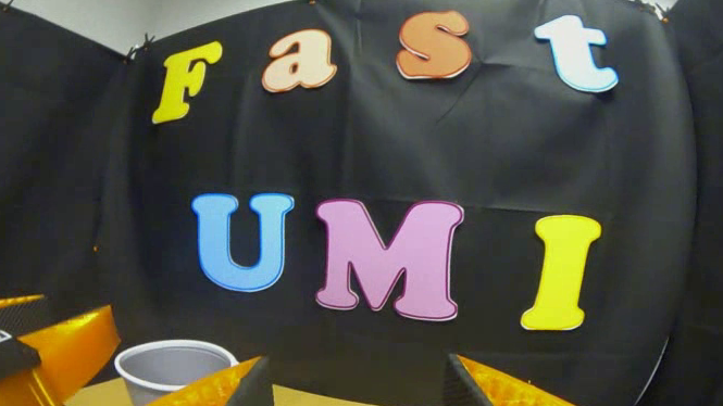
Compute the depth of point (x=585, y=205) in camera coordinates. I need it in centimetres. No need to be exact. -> 70
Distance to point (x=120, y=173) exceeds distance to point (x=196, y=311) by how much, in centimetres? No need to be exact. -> 16
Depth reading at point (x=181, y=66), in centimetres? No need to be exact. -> 112
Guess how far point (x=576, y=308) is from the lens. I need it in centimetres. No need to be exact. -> 68
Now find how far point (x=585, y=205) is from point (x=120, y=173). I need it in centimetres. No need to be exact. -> 151
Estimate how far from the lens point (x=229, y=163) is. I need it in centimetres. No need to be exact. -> 98
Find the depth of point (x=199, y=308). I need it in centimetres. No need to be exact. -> 94
